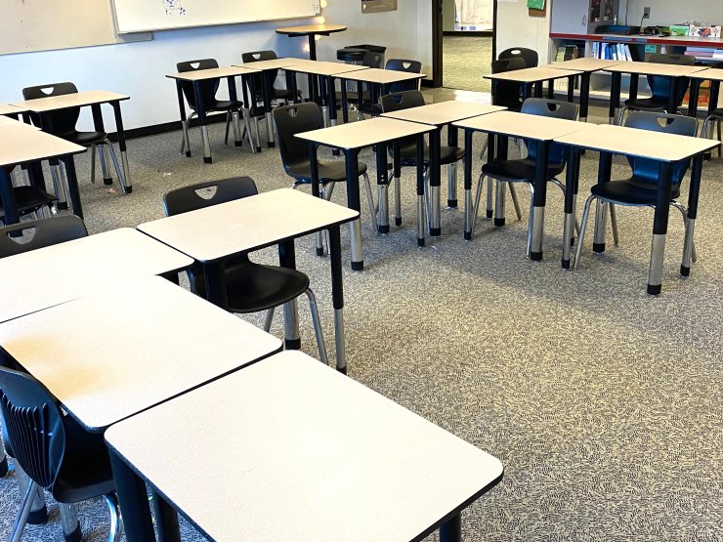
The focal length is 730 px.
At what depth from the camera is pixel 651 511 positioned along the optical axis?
232 centimetres

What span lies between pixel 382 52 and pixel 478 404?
6599 millimetres

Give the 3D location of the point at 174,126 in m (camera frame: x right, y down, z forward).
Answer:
(-2.04, -1.59, 8.03)

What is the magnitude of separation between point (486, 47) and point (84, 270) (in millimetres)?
12337

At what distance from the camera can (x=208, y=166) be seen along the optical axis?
6514 millimetres

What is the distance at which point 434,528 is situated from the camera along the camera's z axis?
1252 mm

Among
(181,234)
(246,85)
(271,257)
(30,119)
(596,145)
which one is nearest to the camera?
(181,234)

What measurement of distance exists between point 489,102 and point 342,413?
7.58m

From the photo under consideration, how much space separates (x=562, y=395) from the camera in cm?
297

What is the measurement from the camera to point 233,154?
6.94 metres

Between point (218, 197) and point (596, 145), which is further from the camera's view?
point (596, 145)

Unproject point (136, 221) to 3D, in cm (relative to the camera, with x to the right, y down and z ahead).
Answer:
(-156, -35, 513)

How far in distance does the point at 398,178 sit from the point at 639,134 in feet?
5.12

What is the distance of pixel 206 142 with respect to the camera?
259 inches

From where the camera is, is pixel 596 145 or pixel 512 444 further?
pixel 596 145

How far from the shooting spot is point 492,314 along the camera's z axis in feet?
12.0

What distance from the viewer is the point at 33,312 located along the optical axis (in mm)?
2137

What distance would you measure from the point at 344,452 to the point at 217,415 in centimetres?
31

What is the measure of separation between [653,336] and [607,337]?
0.71ft

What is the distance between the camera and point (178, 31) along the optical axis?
7.76 meters

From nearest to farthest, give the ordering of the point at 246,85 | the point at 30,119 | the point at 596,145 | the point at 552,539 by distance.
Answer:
the point at 552,539, the point at 596,145, the point at 30,119, the point at 246,85

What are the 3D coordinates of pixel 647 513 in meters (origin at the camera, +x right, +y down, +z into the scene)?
(0.92, 0.78, 2.32)

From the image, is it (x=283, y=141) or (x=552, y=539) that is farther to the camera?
(x=283, y=141)
